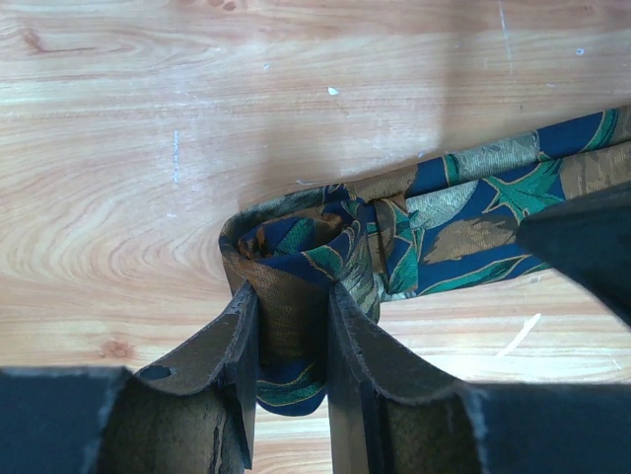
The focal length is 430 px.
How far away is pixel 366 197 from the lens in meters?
0.188

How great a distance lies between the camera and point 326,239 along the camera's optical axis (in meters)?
0.143

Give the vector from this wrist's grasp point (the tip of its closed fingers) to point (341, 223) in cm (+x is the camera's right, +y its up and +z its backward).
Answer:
(1.6, 2.4, -0.6)

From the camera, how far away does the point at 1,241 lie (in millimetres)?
184

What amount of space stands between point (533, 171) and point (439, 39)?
70mm

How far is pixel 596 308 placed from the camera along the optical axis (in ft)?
0.753

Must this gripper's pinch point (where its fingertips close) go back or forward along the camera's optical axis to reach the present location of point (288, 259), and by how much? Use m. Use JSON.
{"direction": "back", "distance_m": 0.028}

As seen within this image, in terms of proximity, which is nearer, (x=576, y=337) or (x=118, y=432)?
(x=118, y=432)

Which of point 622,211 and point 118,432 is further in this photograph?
point 622,211

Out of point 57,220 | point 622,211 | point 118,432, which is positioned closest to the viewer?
point 118,432

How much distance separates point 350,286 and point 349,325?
0.131ft

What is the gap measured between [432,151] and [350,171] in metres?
0.037

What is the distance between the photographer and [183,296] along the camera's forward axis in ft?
0.666

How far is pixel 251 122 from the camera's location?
0.177 meters

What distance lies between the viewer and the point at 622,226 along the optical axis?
11.6 cm

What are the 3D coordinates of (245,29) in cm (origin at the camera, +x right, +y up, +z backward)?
(-2.7, 8.0, -16.4)

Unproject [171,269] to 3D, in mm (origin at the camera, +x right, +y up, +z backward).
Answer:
(-68, -15, -197)

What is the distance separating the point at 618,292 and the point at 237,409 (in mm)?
114

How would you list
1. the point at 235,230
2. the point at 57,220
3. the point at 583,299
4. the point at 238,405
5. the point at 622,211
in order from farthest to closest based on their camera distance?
the point at 583,299, the point at 57,220, the point at 235,230, the point at 622,211, the point at 238,405

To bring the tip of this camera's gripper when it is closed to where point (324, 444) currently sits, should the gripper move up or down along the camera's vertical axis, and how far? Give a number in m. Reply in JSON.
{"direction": "down", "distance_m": 0.102}

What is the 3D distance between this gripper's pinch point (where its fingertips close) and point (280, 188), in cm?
5.7

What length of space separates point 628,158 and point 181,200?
19.6 centimetres

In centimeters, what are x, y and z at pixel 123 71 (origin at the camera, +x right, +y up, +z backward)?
(-7.6, 6.5, -16.5)

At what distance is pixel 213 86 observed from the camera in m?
0.171

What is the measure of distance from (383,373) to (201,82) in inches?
5.51

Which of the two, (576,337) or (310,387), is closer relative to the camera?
(310,387)

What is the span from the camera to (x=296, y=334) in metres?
0.127
